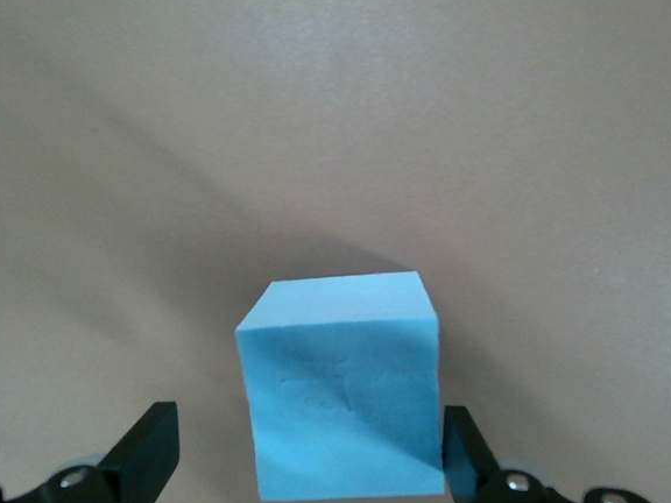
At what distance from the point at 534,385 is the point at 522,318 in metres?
0.032

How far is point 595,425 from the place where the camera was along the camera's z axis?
198 millimetres

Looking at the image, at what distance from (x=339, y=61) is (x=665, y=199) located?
0.464ft

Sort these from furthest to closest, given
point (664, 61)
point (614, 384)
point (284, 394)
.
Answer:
point (614, 384) → point (664, 61) → point (284, 394)

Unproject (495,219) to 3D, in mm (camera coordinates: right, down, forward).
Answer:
(65, -13, 182)

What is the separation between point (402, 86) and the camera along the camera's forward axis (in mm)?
174

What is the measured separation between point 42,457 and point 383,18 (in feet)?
0.815

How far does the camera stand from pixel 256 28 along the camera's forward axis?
0.567ft

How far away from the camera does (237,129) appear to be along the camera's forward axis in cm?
18.1

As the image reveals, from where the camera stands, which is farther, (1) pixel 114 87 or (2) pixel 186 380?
(2) pixel 186 380

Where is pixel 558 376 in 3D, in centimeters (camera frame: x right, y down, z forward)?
(9.7, 5.5, 19.4)

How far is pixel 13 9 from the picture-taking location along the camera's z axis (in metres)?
0.176

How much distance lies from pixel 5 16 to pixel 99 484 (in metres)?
0.178

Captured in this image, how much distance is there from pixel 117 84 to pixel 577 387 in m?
0.231

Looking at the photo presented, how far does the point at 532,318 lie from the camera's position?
0.189 m

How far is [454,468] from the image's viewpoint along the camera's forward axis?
5.11 inches

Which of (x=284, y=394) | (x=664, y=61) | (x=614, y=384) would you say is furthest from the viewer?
(x=614, y=384)

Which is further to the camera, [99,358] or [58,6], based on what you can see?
[99,358]

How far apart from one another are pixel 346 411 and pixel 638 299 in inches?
5.35

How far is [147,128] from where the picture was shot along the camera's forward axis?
0.182 metres

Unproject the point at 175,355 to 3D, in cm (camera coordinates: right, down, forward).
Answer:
(-7.1, 4.6, 20.1)

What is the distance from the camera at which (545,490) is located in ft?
0.335
